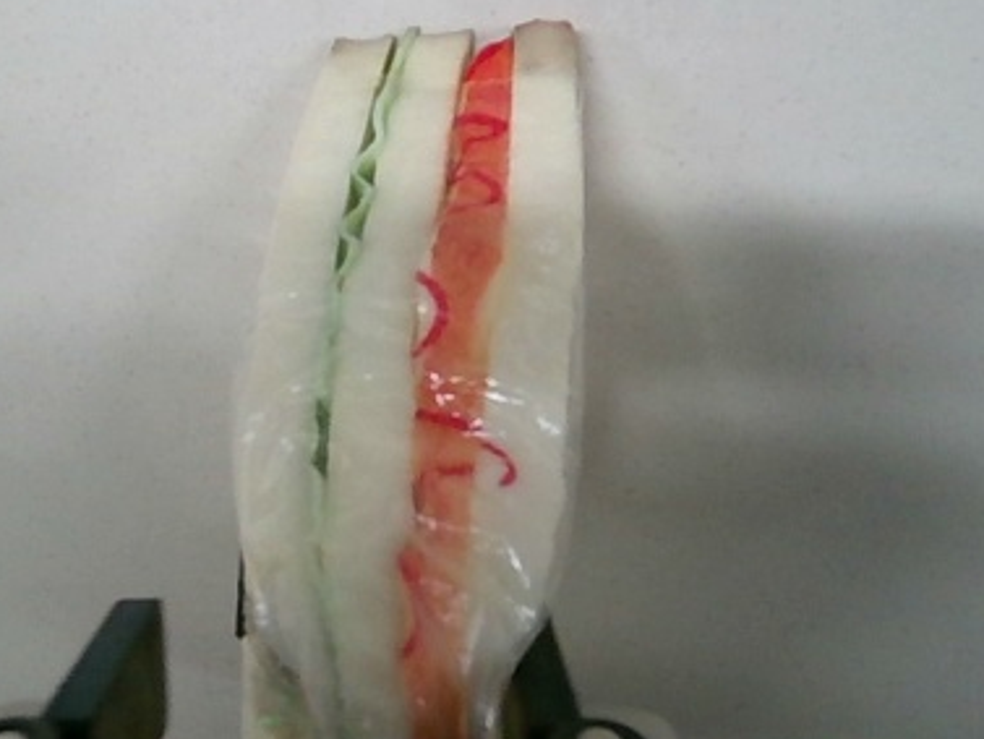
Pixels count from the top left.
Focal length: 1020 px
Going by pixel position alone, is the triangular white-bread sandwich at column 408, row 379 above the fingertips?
Yes.
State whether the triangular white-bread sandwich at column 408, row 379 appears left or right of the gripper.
Right.
